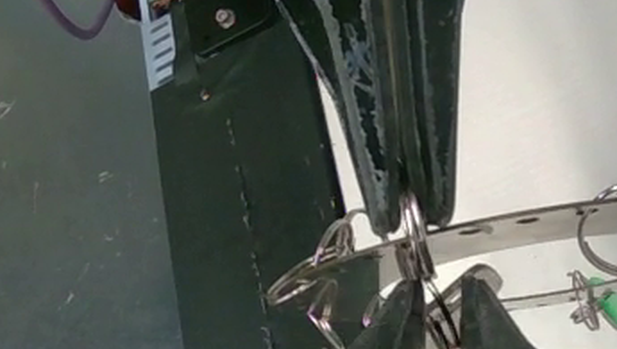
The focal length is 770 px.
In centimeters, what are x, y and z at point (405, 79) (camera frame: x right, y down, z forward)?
(1.6, -1.5, 12.6)

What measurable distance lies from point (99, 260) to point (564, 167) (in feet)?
1.11

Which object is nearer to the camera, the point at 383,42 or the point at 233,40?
the point at 383,42

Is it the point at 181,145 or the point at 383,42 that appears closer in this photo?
the point at 383,42

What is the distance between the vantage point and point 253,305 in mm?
492

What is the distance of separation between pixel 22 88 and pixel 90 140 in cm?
10.0

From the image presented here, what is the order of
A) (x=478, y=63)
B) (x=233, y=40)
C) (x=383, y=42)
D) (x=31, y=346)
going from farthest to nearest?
(x=31, y=346) > (x=233, y=40) > (x=478, y=63) > (x=383, y=42)

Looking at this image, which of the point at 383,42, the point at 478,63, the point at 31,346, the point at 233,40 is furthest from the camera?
the point at 31,346

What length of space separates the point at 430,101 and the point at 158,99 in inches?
18.72

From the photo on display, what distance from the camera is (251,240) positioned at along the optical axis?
50.6 centimetres

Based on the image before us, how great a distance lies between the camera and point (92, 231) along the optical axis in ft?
1.93

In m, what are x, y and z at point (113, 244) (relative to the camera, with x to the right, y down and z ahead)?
(-0.133, 0.050, 0.572)

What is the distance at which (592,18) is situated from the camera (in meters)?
0.42

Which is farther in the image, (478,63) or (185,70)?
(185,70)

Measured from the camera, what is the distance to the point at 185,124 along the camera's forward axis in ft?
1.85

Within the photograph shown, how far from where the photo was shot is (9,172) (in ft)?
2.15

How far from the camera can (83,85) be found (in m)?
0.64

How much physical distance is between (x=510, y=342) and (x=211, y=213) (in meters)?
0.43

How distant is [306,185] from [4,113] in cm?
30.9

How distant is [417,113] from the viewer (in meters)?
0.13

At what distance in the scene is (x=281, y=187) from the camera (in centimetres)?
50.3

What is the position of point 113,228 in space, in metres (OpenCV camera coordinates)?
(-0.134, 0.039, 0.576)

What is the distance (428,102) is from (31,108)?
584 millimetres
